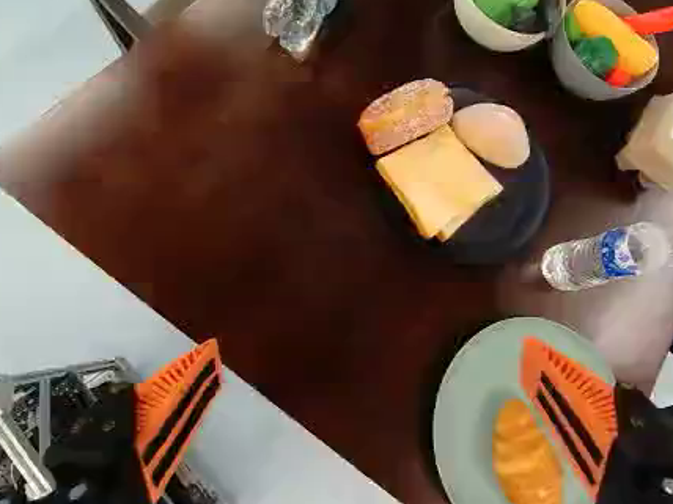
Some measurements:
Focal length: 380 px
From this vantage point, how far off is the spot at (318,220) in millimeters? Answer in JSON.
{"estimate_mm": 452}

What's the depth of the spot at (294,484) in this frame in millimeters? Answer in JSON.
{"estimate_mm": 1045}

What's the depth to the spot at (235,478) in millimeters? Answer in JSON.
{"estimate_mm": 1031}

how far away is the spot at (510,420) from the spot at (235,478)
(in millimeters) Answer in JSON.
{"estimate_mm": 882}

how far away is the spot at (346,500) from the spot at (318,220)
(in millimeters) Answer in JSON.
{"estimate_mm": 952}

How far from the camera would you say the spot at (151,316) is in millimeters? Answer in JSON.
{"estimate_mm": 1077}

Which of the spot at (510,420) and the spot at (316,452) is at the front, depth-wise? Answer in JSON.
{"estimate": "spot at (510,420)"}

Estimate depth: the spot at (346,500). (in millimeters) Answer in JSON.
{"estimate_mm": 1054}

